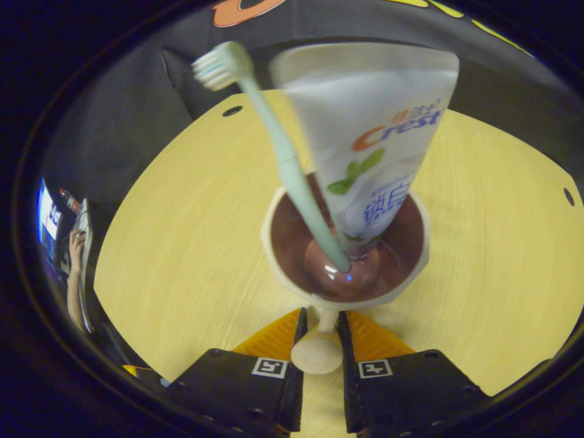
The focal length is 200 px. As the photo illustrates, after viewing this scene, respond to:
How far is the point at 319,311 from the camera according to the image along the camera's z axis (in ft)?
0.461

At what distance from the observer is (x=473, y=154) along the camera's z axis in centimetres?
16.4

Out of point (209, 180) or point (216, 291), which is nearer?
point (216, 291)

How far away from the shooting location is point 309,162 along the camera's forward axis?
220 millimetres

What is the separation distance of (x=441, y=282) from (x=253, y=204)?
20.2 centimetres

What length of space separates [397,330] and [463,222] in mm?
135

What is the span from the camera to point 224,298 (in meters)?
0.163

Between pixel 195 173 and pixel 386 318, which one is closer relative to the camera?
pixel 386 318

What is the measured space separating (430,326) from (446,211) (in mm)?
127

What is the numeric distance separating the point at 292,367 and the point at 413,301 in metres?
0.118

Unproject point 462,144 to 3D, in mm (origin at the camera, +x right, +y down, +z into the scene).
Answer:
(235, -128, 176)

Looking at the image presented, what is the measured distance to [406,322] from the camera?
0.116 metres

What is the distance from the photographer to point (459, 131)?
188 mm

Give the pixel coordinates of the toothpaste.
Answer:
(371, 140)

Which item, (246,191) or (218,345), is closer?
(218,345)

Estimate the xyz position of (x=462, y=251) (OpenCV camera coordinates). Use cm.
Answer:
(15.4, 3.4, 12.6)

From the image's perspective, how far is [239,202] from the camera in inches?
8.27

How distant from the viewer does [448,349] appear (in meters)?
0.088
